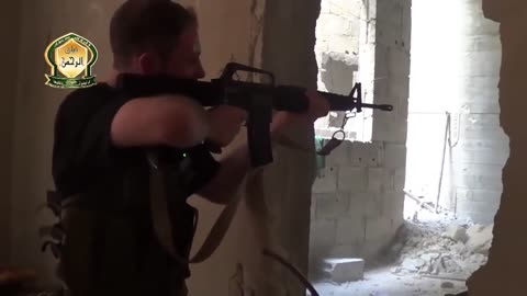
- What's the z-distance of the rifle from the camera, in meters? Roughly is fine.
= 3.1
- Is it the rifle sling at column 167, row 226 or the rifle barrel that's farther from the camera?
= rifle barrel
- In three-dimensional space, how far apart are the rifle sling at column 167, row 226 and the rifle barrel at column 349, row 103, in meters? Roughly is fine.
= 1.0
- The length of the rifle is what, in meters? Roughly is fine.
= 1.0
